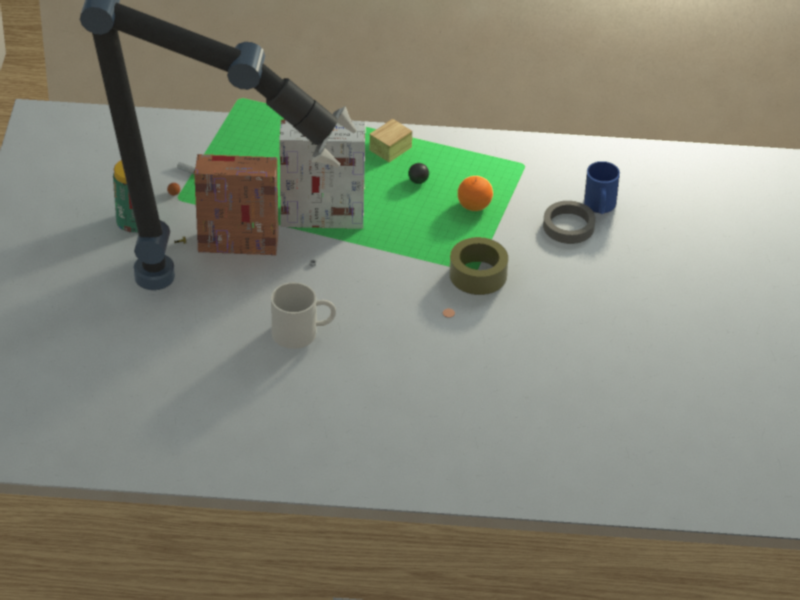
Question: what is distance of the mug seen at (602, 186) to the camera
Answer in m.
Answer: about 4.72 meters

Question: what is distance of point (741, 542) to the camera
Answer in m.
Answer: about 4.18 meters

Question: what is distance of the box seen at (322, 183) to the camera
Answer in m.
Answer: about 4.64 meters

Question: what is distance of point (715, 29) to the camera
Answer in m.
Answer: about 5.14 meters

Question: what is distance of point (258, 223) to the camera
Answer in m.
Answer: about 4.60 meters

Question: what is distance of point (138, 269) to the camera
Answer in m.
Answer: about 4.57 meters

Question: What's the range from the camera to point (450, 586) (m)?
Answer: about 4.90 meters

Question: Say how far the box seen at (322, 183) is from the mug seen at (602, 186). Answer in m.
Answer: about 0.55 meters

